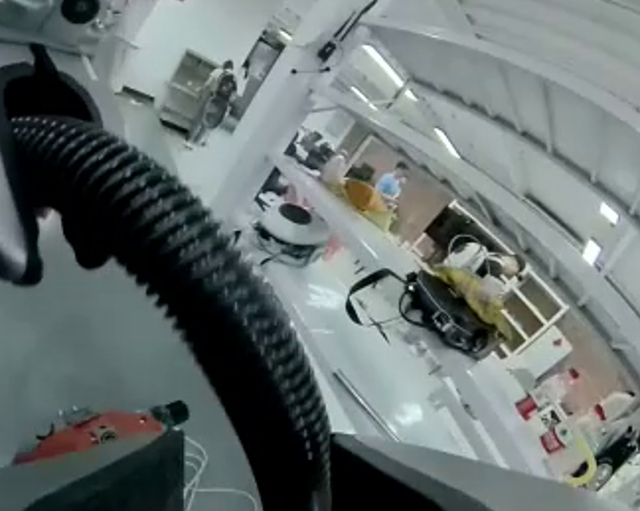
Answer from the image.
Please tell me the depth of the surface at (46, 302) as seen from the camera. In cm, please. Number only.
78.6
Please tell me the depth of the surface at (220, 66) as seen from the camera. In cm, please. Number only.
424.1
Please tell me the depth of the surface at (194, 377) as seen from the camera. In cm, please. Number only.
103.2
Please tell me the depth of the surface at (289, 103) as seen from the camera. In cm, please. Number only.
153.0
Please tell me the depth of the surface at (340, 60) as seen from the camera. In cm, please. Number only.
145.2
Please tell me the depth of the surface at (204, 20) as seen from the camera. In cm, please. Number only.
359.8
